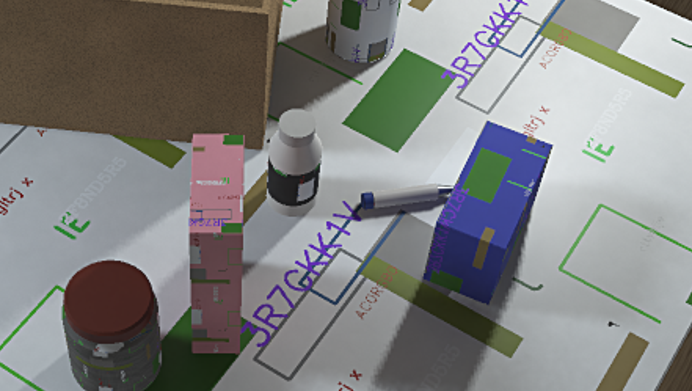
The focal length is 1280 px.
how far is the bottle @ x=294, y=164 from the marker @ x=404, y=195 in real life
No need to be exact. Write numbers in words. Eleven centimetres
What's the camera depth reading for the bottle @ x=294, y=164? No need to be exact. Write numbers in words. One hundred four centimetres
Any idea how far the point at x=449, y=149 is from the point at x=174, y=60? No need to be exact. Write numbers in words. Twenty-seven centimetres
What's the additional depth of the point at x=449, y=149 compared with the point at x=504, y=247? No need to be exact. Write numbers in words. Sixteen centimetres
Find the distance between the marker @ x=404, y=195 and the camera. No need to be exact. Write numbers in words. One hundred eleven centimetres
